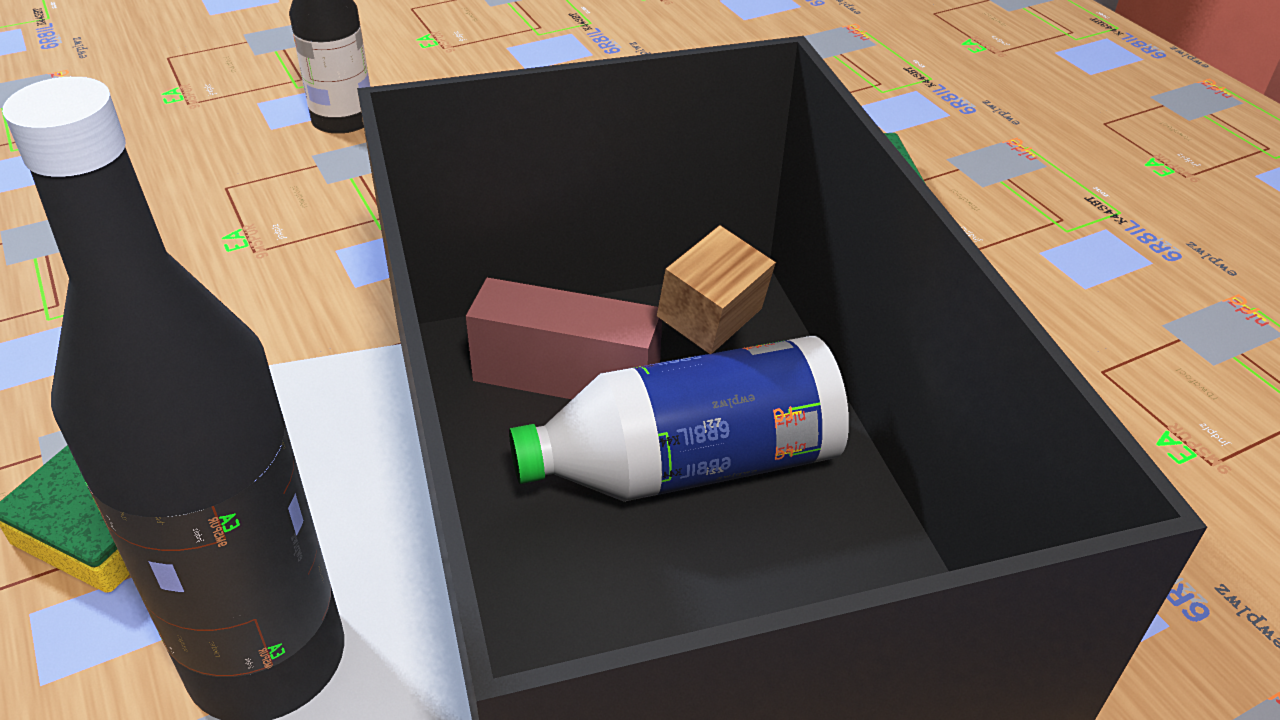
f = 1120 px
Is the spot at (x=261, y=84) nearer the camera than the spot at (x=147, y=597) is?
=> No.
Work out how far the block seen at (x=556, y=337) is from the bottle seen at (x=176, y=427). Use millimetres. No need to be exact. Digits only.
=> 276
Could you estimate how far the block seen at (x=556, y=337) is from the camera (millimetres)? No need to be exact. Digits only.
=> 638
